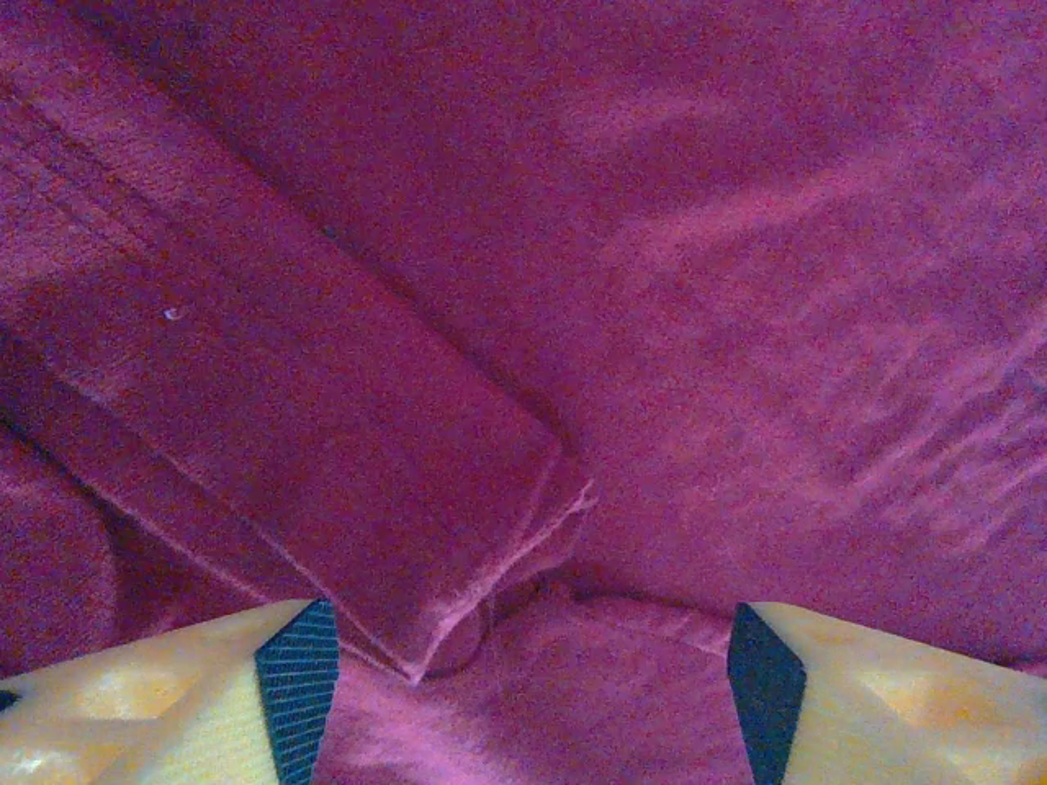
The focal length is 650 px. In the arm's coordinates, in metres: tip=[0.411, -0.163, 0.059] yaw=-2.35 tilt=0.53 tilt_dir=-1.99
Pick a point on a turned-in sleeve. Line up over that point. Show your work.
Turned-in sleeve: pixel (328, 442)
Going straight down, the gripper lands at: (456, 506)
Error right in the image ≈ -0.022 m
Error up in the image ≈ 0.015 m
Image right, in the arm's axes = (cos(yaw), sin(yaw)) = (cos(-2.35), sin(-2.35)) = (-0.703, -0.711)
Image up, in the arm's axes = (-sin(yaw), cos(yaw)) = (0.711, -0.703)
Move = error right * image right + error up * image up = -0.022 * (-0.703, -0.711) + 0.015 * (0.711, -0.703) = (0.026, 0.005) m
Goal = tip + move = (0.411, -0.163) + (0.026, 0.005) = (0.437, -0.158) m
Length of the move = sqrt(0.026^2 + 0.005^2) = 0.026 m
Already lined up (within 0.02 m)? 0.026 >= 0.02, so no
